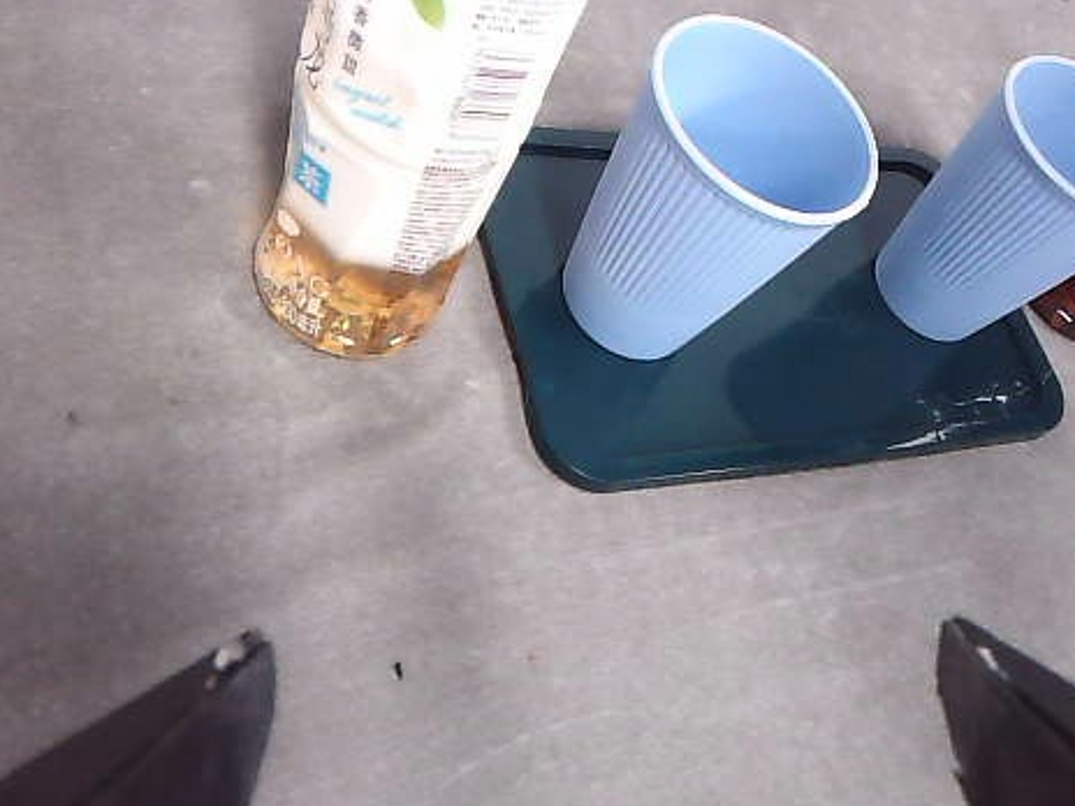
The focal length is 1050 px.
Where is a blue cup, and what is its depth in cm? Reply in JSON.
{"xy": [985, 239], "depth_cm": 42.3}
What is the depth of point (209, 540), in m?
0.313
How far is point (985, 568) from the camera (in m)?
0.433
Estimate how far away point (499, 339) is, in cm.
38.8
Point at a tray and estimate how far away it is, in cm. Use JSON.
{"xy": [809, 378], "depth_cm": 43.6}
